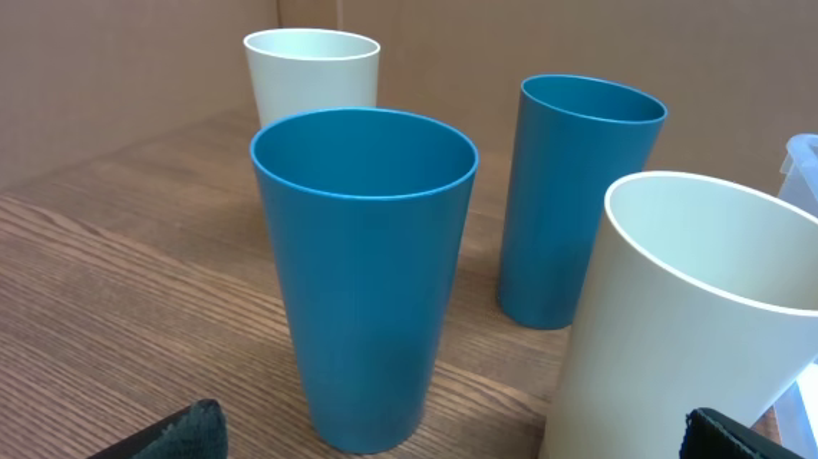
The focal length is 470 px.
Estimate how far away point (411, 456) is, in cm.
26.0
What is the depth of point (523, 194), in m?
0.31
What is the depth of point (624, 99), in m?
0.31
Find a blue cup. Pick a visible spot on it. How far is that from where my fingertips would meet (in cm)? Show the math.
Where the fingertips would meet: at (455, 424), depth ~ 9.5 cm
Blue cup: at (366, 169), depth ~ 23.7 cm
Forward = object depth - fingertip depth = 23.7 - 9.5 = 14.2 cm
Right of the fingertips ~ -4.7 cm
Down from the fingertips ~ -7.9 cm
Total distance = sqrt(forward**2 + right**2 + down**2) = sqrt(14.2**2 + (-4.7)**2 + (-7.9)**2) = 16.9 cm
